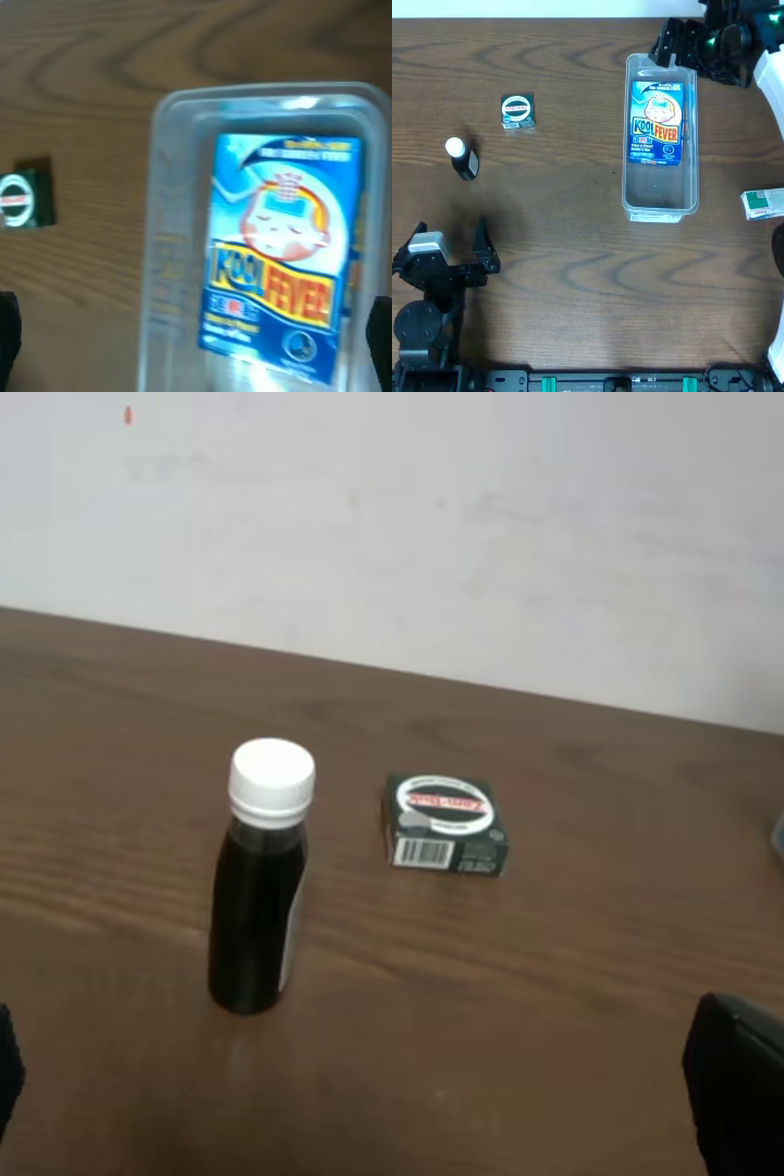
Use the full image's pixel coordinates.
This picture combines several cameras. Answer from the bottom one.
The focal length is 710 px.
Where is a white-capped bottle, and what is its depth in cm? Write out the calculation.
Pixel: (267, 908)
Edge pixels: (217, 871), (301, 882)
Size in the image = sqrt((301 - 217)^2 + (882 - 871)^2) = 85 px
True size: about 3.2 cm
Depth = focal length * true size / size in the image = 710 * 3.2 / 85 = 26.7 cm
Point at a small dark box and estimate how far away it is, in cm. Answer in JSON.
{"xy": [447, 819], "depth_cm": 38.6}
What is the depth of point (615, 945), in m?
0.362
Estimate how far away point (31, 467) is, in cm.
54.4
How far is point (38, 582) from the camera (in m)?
0.593
